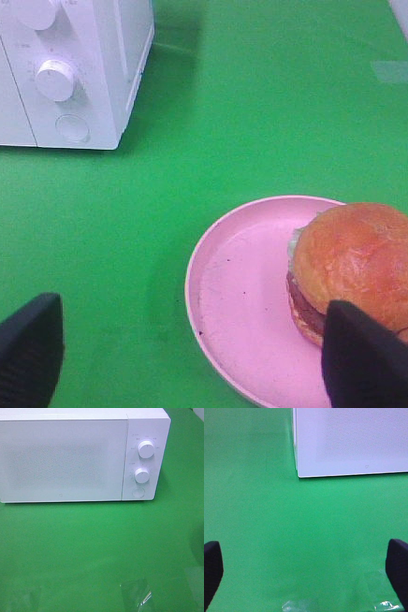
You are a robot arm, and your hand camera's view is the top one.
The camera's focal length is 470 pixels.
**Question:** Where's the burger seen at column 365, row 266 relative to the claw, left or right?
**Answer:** Right.

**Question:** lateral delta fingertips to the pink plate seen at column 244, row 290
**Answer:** 4.6cm to the right.

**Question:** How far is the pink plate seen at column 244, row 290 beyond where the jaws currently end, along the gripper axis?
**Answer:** 24.8cm.

